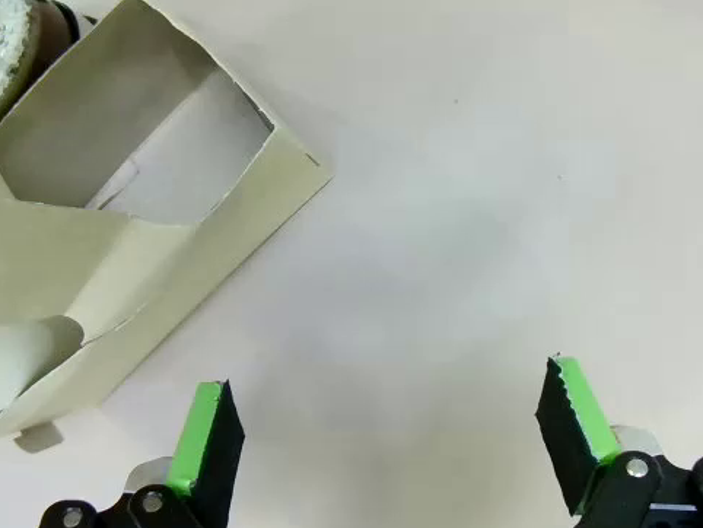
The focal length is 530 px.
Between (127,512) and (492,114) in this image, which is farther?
(492,114)

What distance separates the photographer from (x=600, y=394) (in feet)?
0.725

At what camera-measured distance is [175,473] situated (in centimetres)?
9.8

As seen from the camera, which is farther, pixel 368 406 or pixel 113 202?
pixel 113 202

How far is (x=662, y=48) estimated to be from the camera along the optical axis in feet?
0.721

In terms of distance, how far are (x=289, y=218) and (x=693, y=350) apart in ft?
0.673

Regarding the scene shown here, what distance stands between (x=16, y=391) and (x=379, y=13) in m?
0.239

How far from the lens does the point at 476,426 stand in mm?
230

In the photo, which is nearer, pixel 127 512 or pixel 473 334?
pixel 127 512

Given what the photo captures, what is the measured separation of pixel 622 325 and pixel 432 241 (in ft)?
0.319

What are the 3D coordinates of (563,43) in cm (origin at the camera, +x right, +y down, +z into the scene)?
(10.4, -10.8, 22.9)

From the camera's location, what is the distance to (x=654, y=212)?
21.9 cm

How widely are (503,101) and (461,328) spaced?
0.352 ft

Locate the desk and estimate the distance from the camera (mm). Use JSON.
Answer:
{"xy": [549, 114], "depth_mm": 229}

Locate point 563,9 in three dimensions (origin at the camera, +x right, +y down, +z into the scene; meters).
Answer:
(0.106, -0.127, 0.229)

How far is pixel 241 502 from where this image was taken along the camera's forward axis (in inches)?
9.69

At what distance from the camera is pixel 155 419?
255mm

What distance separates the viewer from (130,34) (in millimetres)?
177
